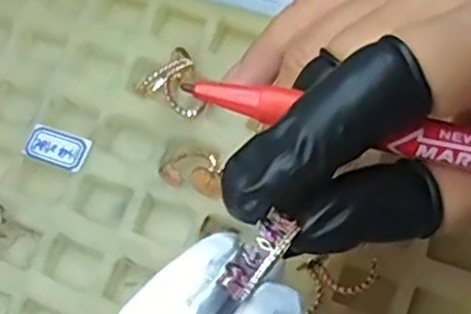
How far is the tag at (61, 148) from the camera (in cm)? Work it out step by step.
Endpoints: (28, 138), (86, 158)
True span ≈ 2.4 cm
Apparent span = √((86 - 28)² + (158 - 138)²) = 61 px
Focal length ≈ 690 px
Distance = focal length · true span / apparent span = 690 · 2.4 / 61 = 27.1 cm
